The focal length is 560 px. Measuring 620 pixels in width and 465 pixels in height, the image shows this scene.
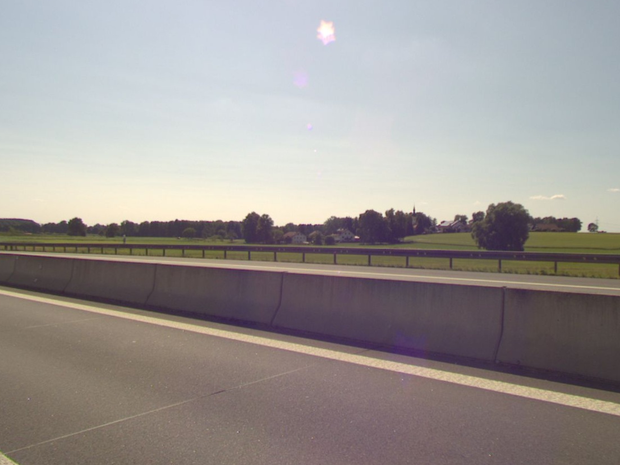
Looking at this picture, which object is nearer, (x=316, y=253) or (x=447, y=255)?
(x=447, y=255)

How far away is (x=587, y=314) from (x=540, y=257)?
1437 centimetres

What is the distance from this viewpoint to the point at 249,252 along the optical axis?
29067 millimetres

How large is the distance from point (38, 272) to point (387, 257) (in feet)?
43.7

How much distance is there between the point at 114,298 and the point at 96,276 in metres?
1.29

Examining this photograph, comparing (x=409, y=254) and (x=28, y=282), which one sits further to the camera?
(x=409, y=254)

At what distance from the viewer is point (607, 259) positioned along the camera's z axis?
17.4m

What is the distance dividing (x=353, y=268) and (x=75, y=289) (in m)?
12.5

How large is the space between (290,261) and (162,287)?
1643 cm

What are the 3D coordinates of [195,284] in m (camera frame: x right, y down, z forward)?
(-1.99, 0.88, 9.86)

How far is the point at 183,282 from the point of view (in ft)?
33.2

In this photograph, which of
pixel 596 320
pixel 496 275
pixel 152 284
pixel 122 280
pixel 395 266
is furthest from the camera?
pixel 395 266

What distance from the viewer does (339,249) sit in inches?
982

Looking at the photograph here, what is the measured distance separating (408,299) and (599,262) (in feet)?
44.1

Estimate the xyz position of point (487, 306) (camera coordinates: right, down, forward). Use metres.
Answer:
(1.98, 0.80, 6.19)

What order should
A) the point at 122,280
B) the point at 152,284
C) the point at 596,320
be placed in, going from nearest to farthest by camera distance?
the point at 596,320, the point at 152,284, the point at 122,280

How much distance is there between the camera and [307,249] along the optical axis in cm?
2629

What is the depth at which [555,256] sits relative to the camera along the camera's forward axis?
18504 millimetres

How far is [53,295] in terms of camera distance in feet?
42.7

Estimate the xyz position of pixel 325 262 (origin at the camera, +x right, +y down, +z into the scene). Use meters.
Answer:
(0.72, 1.34, 25.51)

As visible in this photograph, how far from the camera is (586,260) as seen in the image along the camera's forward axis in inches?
704

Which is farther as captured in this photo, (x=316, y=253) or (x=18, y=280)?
(x=316, y=253)

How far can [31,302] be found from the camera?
11885 mm
